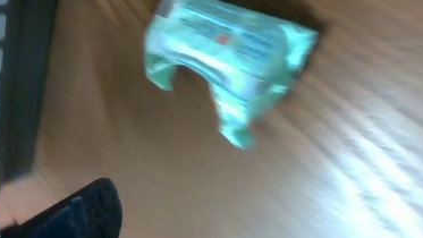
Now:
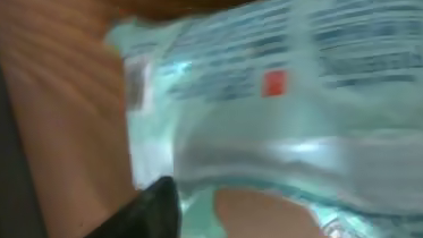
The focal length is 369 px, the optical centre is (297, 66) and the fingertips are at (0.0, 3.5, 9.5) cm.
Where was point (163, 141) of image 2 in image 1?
[169, 37]
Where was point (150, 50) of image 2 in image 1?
out of view
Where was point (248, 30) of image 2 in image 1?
[223, 15]
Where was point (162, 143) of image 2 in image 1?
[168, 38]
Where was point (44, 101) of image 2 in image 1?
[85, 9]
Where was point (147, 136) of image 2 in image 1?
[163, 31]
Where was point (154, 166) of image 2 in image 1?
[160, 45]
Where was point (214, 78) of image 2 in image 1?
[203, 25]
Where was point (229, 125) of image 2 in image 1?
[199, 45]
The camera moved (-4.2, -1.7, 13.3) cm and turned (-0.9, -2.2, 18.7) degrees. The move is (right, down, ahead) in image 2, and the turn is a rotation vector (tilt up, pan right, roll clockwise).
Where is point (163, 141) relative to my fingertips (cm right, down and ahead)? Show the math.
In image 1: (169, 37)
Lens distortion: small
Without the rotation = (169, 37) rotated by (0.9, 2.2, -18.7) degrees = (181, 71)
Parallax in y = 71 - 141 = -70 px
Pixels from centre = 71 - 66 = 5 px
Depth = (focal length * move down - pixels from centre * move ahead) / parallax = (369 * (-1.7) - 5 * 13.3) / (-70) = (-627.3 - 66.5) / (-70) = -693.8 / (-70) = 9.9 cm
Right of the camera = (x - centre x) * depth / focal length = (163 - 297) * 9.9 / 369 = -3.6 cm
Down from the camera = (y - centre y) * depth / focal length = (141 - 66) * 9.9 / 369 = 2.0 cm
Offset = (right, down, depth) - fingertips = (-3.6, 2.0, 9.9) - (0.0, 3.5, 9.5) = (-3.6, -1.5, 0.4) cm
Between the fingers? maybe
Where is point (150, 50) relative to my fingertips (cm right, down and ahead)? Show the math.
In image 1: out of view, so can't triangulate
Depth by eye ~ 11.0 cm
Right of the camera = (x - centre x) * depth / focal length = (150 - 297) * 11.0 / 369 = -4.4 cm
Down from the camera = (y - centre y) * depth / focal length = (50 - 66) * 11.0 / 369 = -0.5 cm
Offset = (right, down, depth) - fingertips = (-4.4, -0.5, 11.0) - (0.0, 3.5, 9.5) = (-4.4, -4.0, 1.5) cm
Between the fingers? no
